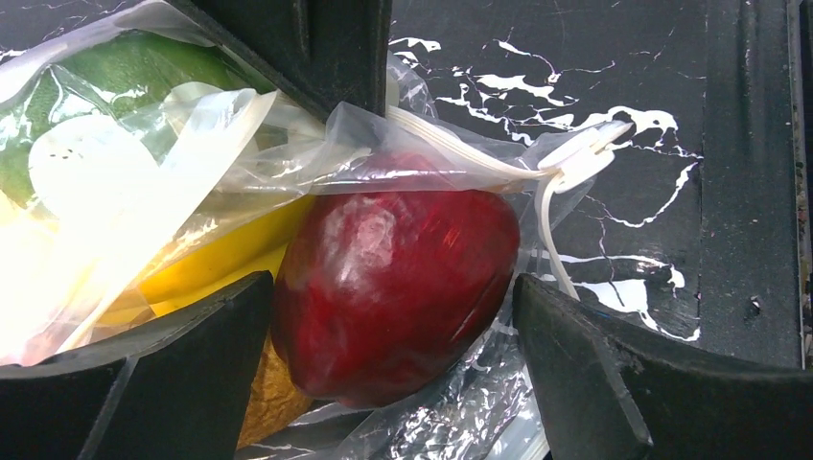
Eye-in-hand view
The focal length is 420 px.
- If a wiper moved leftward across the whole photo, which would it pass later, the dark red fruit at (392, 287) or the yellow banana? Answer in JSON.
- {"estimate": "the yellow banana"}
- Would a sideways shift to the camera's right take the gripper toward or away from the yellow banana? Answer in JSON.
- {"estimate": "away from"}
